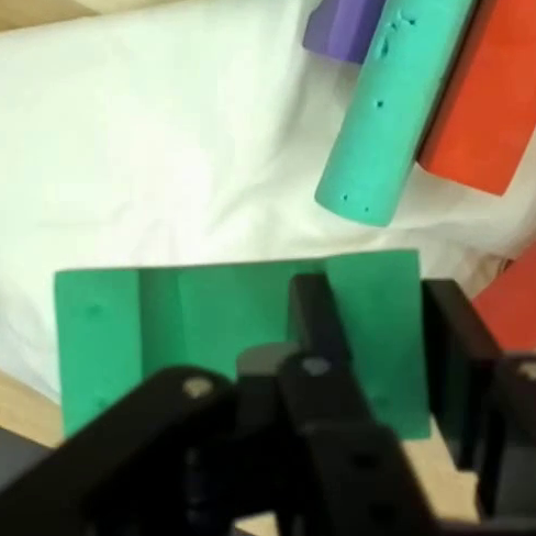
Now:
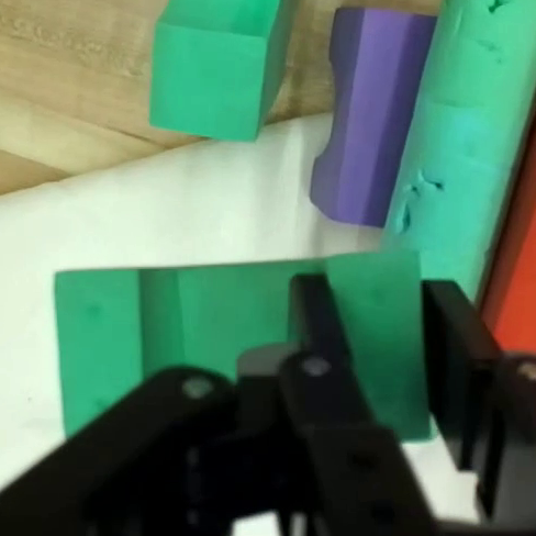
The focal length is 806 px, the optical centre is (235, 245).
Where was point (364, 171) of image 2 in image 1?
[352, 17]
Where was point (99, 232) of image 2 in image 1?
[125, 60]
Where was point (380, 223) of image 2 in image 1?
[361, 60]
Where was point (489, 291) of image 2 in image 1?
[439, 110]
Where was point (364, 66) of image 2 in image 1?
out of view
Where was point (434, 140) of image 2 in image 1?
out of view
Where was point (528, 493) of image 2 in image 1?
on the gripper
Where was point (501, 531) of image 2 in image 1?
on the gripper
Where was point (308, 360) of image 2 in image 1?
on the gripper
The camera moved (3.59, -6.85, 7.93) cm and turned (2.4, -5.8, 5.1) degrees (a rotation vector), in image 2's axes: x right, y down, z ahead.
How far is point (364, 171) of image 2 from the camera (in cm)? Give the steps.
Match in image 1: (352, 17)
Lens distortion: small
Corrected for the turn = (352, 17) rotated by (-2.4, 5.8, -5.1) degrees = (415, 36)
Parallax in y = 36 − 171 = -135 px
Pixels from centre = 36 − 245 = -209 px
Depth = (focal length × move down − pixels from centre × move ahead) / parallax = (806 × (-6.85) − (-209) × 7.93) / (-135) = (-5521.1 − (-1657.37)) / (-135) = -3863.73 / (-135) = 28.6 cm
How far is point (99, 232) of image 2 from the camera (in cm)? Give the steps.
Match in image 1: (125, 60)
Lens distortion: small
Corrected for the turn = (125, 60) rotated by (-2.4, 5.8, -5.1) degrees = (194, 103)
Parallax in y = 103 − 232 = -129 px
Pixels from centre = 103 − 245 = -142 px
Depth = (focal length × move down − pixels from centre × move ahead) / parallax = (806 × (-6.85) − (-142) × 7.93) / (-129) = (-5521.1 − (-1126.06)) / (-129) = -4395.04 / (-129) = 34.1 cm
